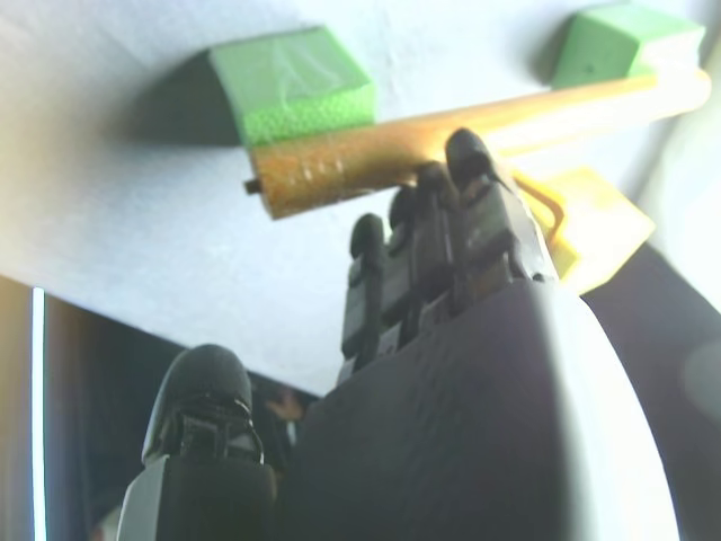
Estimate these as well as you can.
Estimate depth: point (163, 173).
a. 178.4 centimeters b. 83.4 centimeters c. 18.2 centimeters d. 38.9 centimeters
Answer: c
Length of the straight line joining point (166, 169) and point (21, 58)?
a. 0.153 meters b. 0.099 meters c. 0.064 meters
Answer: c
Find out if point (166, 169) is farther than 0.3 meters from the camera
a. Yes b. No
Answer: b
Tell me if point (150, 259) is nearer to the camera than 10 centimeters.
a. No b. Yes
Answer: a
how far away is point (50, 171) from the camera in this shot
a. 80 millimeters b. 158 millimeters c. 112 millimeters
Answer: b
